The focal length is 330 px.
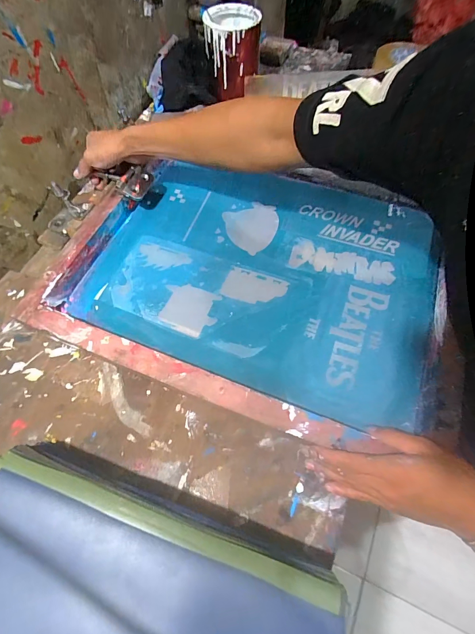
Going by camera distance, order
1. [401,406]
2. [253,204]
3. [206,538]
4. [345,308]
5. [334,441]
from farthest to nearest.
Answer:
[253,204], [345,308], [401,406], [334,441], [206,538]

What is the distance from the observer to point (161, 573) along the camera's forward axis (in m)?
0.28

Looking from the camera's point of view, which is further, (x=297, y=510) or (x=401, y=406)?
(x=401, y=406)

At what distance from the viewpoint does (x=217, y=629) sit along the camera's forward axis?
0.861 ft

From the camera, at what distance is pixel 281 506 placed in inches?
13.93

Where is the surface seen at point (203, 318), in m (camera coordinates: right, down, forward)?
(-0.047, 0.002, 0.464)

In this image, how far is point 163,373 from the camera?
390 millimetres

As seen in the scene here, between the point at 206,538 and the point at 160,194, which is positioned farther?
the point at 160,194

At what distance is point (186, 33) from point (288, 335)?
2.749 ft

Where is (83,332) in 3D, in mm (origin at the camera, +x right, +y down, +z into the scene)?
(-194, 20, 416)

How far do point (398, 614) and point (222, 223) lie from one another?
3.431 ft

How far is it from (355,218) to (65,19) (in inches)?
22.15

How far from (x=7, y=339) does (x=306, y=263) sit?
44.6 centimetres

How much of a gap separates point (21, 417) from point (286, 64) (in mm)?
964

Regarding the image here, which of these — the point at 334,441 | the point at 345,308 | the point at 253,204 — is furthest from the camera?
the point at 253,204

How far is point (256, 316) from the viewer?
0.47 m

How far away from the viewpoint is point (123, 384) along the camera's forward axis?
0.42m

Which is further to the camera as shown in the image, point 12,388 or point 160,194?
point 160,194

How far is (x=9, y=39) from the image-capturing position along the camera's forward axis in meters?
0.45

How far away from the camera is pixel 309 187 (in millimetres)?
579

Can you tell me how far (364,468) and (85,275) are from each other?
1.485ft

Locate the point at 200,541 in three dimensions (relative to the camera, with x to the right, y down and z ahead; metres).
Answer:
(-0.031, 0.190, 0.278)

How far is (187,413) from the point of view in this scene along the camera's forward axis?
40.3cm
